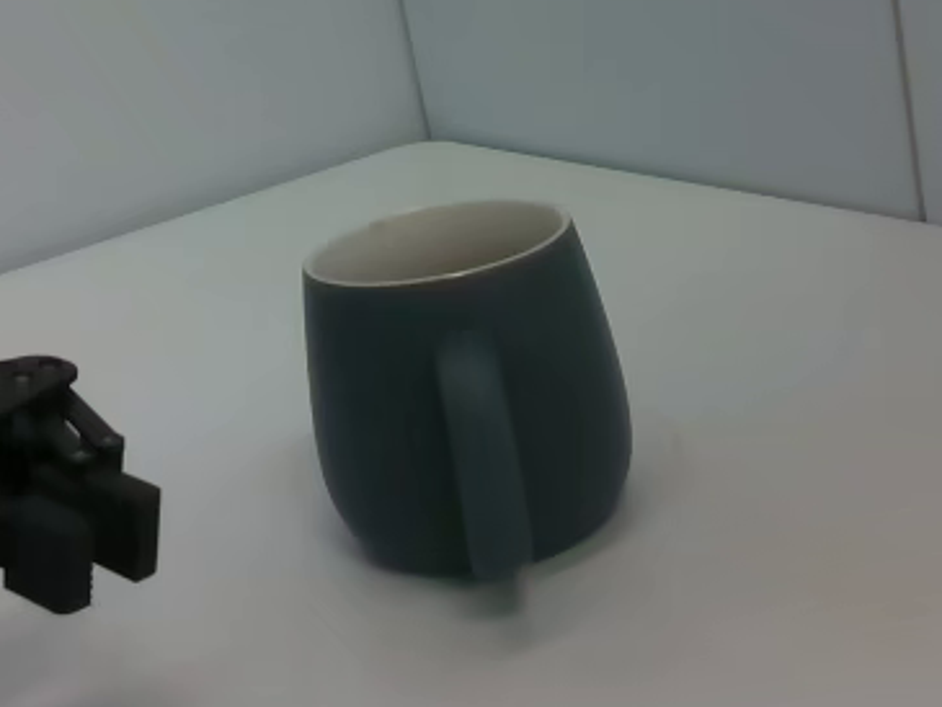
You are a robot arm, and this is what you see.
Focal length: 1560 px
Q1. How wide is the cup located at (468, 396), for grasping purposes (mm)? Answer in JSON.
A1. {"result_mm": 89}

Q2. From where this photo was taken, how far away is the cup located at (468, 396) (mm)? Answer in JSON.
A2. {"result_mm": 410}

